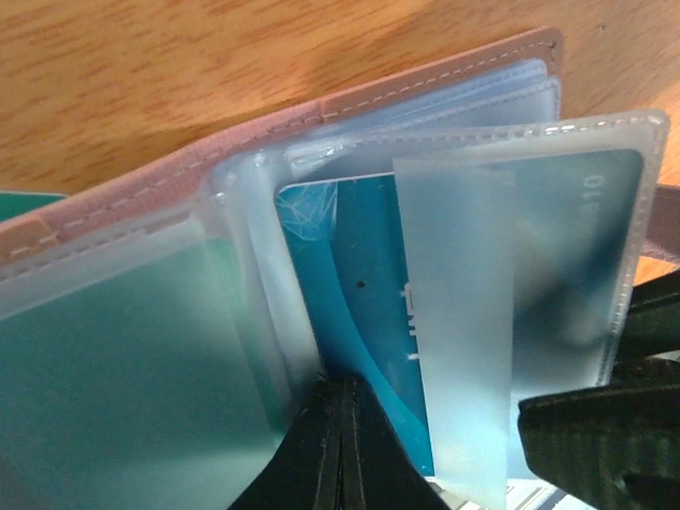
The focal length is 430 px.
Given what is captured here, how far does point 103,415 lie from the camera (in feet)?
0.20

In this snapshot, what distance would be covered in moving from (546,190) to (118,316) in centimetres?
6.4

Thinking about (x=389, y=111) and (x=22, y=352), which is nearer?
(x=22, y=352)

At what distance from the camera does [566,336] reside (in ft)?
0.26

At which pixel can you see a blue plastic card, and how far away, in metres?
(359, 278), 0.077 metres

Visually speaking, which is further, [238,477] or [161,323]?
[238,477]

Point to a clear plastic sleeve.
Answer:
[603, 213]

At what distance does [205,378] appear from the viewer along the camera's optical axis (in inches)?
2.75

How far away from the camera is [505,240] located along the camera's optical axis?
6.9 centimetres

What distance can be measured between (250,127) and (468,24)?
0.154 ft

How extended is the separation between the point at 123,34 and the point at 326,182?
3.4 centimetres

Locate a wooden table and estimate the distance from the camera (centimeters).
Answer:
(159, 61), 5.7 centimeters

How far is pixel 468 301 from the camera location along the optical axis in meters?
0.08

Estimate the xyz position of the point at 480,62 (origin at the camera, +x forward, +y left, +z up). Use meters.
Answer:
(0.084, -0.028, 0.039)

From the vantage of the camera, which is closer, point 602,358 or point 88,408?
point 88,408

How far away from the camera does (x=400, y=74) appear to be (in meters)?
0.08

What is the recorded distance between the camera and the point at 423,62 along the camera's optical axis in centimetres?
7.8

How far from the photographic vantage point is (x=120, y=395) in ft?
0.20

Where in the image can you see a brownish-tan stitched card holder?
(429,87)

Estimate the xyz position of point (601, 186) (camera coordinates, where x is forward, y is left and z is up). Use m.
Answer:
(0.061, -0.038, 0.010)
